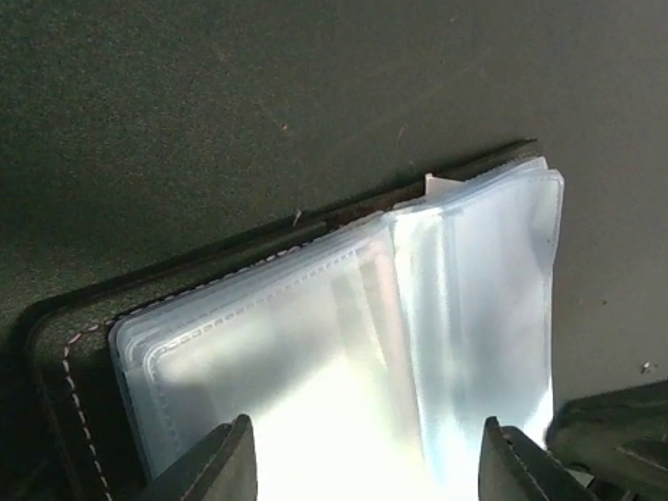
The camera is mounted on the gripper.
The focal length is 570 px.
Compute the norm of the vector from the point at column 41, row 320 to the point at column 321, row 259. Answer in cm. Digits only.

4.9

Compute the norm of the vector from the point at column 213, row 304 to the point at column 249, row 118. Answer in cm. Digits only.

3.4

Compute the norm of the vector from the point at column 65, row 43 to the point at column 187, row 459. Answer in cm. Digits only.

6.0

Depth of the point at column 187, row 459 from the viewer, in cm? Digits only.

7.7

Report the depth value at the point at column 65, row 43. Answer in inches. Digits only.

3.2

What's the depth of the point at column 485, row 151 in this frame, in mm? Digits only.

164

